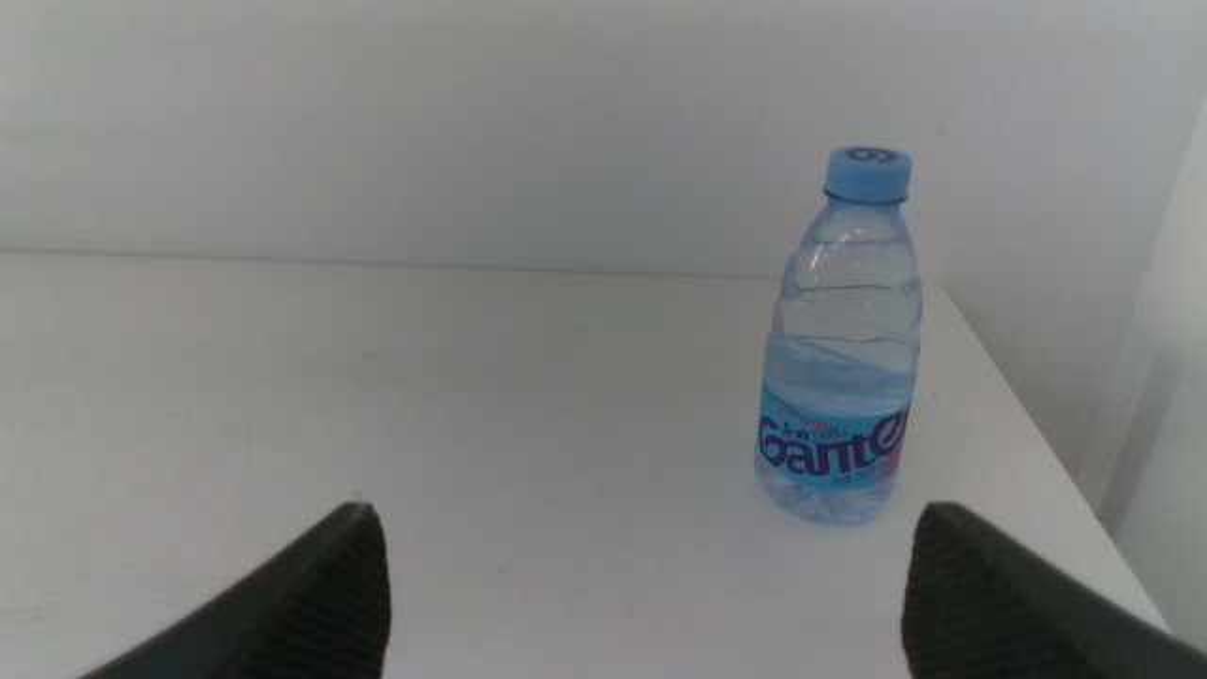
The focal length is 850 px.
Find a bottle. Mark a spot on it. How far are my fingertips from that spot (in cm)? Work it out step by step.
Where the fingertips would meet: at (643, 573), depth ≈ 11.9 cm
Bottle: at (840, 359), depth ≈ 35.3 cm
Forward = object depth − fingertip depth = 35.3 − 11.9 = 23.4 cm
Right of the fingertips ≈ 9.6 cm
Down from the fingertips ≈ -2.6 cm
Distance = √(forward² + right² + down²) = √(23.4² + 9.6² + (-2.6)²) = 25.4 cm
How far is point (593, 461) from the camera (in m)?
0.430
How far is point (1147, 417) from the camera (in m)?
0.614
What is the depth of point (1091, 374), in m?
0.666
